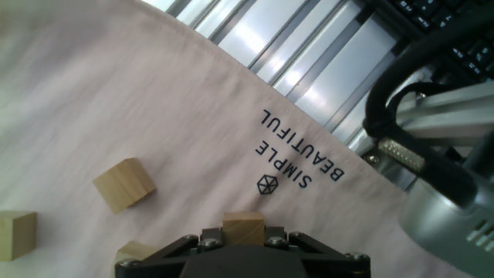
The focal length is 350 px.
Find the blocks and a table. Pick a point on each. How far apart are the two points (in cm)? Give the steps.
Blocks: pixel (123, 185), depth ≈ 25.3 cm
Table: pixel (293, 53), depth ≈ 28.9 cm
Difference in the image plane ≈ 16.5 cm
Depth difference = 28.9 - 25.3 = 3.6 cm
Straight-line distance = √(difference in the image plane² + depth difference²) = √(16.5² + 3.6²) = 16.9 cm
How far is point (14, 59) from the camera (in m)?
0.279
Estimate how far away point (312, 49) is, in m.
0.290
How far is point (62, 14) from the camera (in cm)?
27.9
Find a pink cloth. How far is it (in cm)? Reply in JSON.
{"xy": [154, 92], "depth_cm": 28.2}
